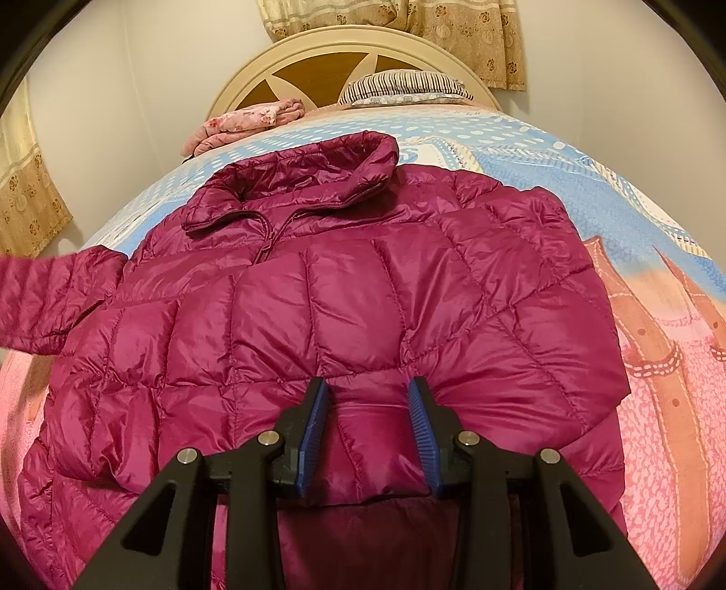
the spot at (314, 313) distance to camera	139 mm
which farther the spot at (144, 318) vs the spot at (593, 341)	the spot at (144, 318)
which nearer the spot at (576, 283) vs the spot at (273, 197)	the spot at (576, 283)
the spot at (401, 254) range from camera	160 mm
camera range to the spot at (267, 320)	138 mm
